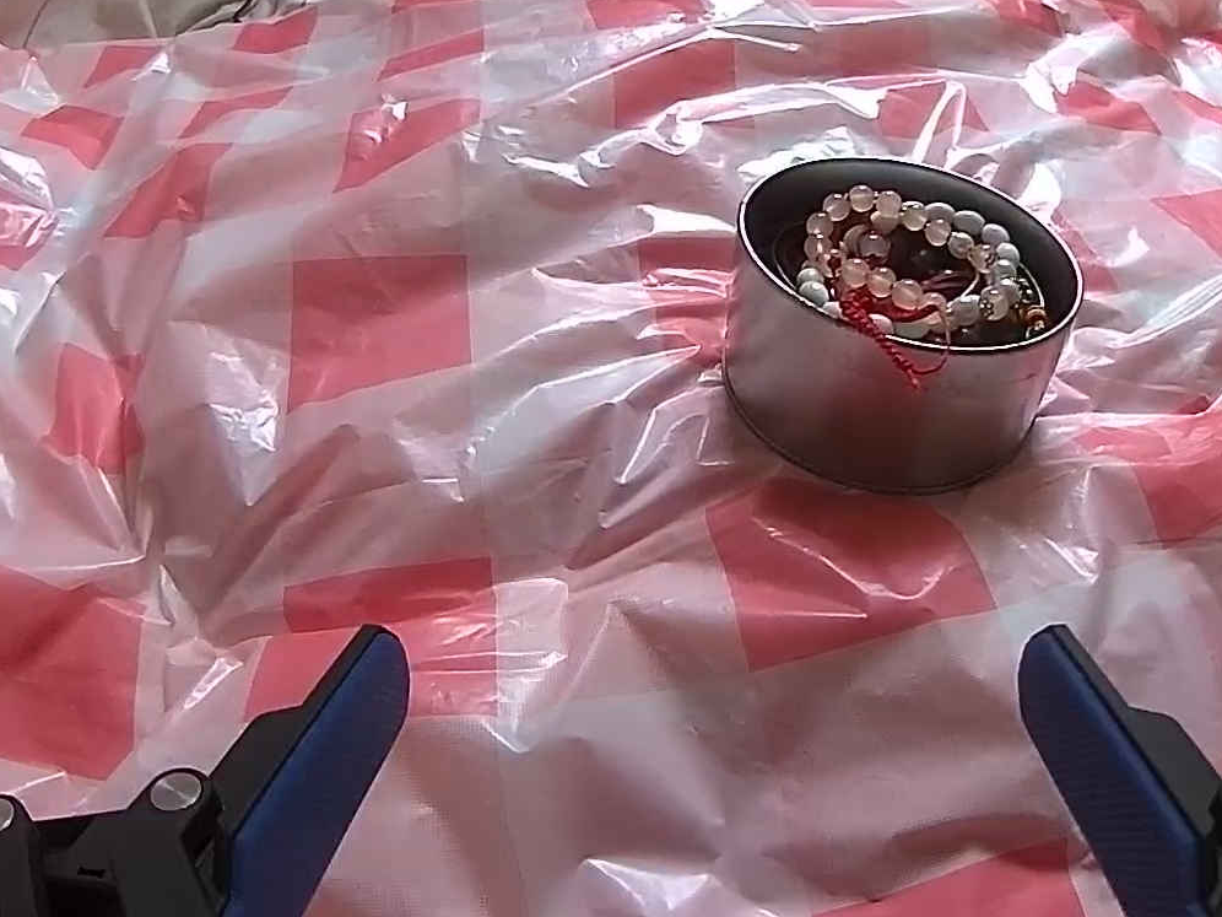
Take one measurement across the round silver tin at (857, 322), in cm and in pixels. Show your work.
Real span: about 8.9 cm
Opposite edges: (728, 309), (1066, 345)
Span in the image = sqrt((1066 - 728)^2 + (345 - 309)^2) = 340 px
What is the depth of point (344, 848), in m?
0.12
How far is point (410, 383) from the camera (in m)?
0.19
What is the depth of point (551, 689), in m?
0.15
